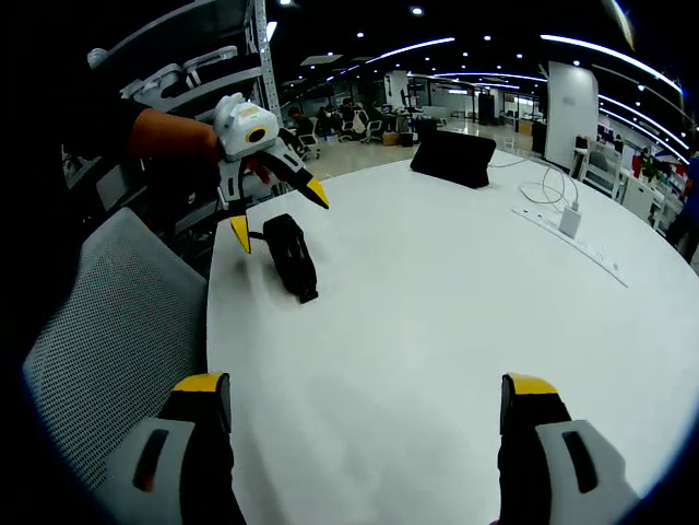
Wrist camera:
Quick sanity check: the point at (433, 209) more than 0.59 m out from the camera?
No
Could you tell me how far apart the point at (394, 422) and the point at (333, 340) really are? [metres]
0.106 m
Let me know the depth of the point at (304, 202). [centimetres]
53.6 cm
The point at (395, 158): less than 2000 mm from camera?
No
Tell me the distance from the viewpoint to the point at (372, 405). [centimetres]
17.5 cm
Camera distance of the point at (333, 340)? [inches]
9.2 in
